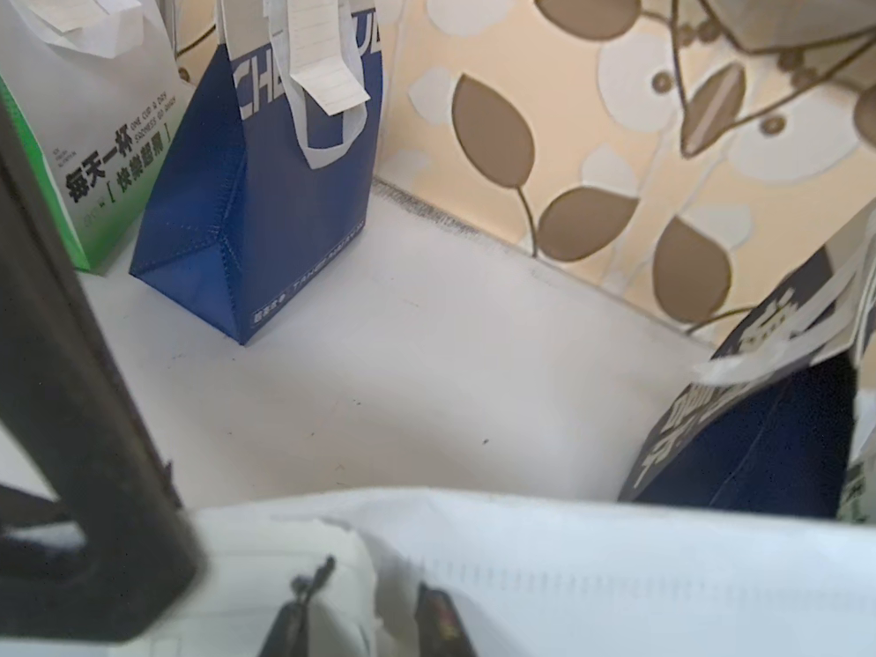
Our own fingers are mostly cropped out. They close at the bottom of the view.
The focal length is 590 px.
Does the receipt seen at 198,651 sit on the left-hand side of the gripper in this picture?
Yes.
